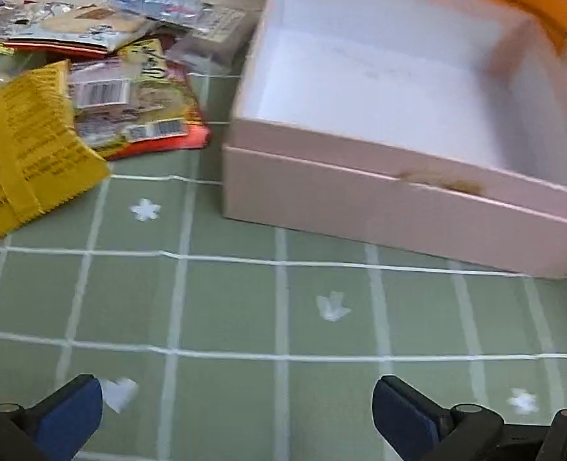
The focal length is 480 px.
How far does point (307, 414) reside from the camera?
210 millimetres

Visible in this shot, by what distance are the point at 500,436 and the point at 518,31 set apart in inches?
13.18

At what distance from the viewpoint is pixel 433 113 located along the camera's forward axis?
1.067ft

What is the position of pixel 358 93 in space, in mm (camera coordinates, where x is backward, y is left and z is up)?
(-331, -55, 98)

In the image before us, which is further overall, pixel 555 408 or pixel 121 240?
pixel 121 240

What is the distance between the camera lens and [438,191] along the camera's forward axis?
218mm

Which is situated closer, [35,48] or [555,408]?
[555,408]

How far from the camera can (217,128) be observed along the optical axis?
1.018 feet

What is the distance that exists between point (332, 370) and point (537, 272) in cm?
13.4

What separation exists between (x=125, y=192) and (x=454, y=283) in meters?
0.198

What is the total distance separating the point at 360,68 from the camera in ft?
1.144

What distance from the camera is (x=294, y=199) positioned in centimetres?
25.0

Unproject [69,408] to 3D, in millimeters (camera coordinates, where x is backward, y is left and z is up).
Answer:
(-95, 48, -40)

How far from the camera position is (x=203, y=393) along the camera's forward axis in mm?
213

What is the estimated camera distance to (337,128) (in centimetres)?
30.9

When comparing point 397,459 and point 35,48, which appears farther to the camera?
point 35,48

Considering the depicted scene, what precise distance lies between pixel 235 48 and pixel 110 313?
23.4 cm
